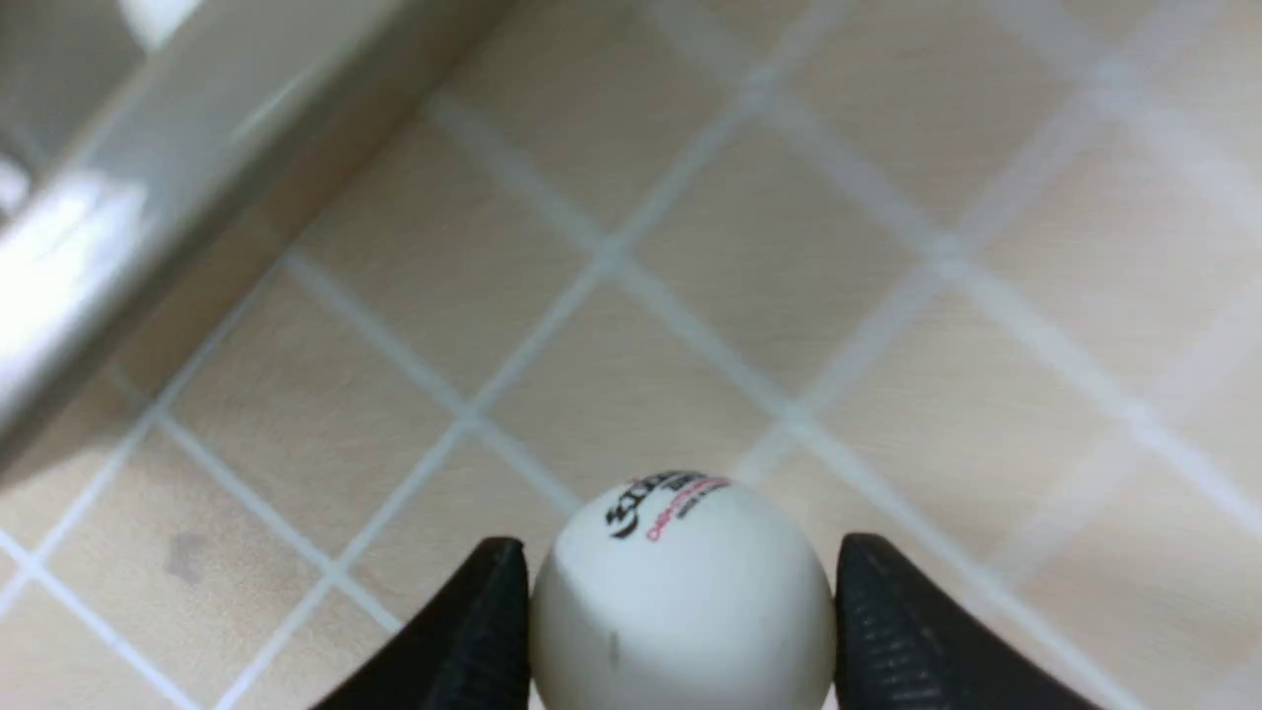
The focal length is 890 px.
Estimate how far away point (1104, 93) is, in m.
0.157
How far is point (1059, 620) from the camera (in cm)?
16.3
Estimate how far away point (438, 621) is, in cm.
9.3
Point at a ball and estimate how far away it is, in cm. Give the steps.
Location: (681, 600)
Edge pixels: (533, 590), (829, 590)
Apparent size = 829 - 533 = 296 px
Actual size ≈ 3.5 cm
Distance from the camera = focal length × actual size / apparent size = 890 × 3.5 / 296 = 10.5 cm
